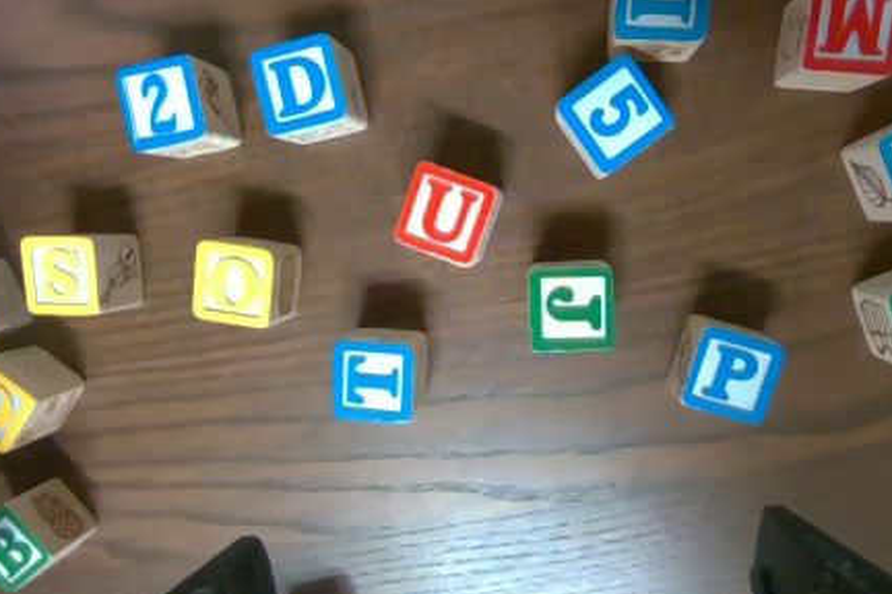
### Suppose the yellow-faced cube located at (248, 271) slid a tiny bit left within the picture. Would its on-screen distance from the yellow cube located at (19, 390) grow?
no

### Cutting the print down the middle and keeping only the right piece, would you still have most of the yellow-faced cube located at (248, 271)?
no

### If you covered the right half of this photo with your hand, would most of the yellow cube located at (19, 390) still be visible?
yes

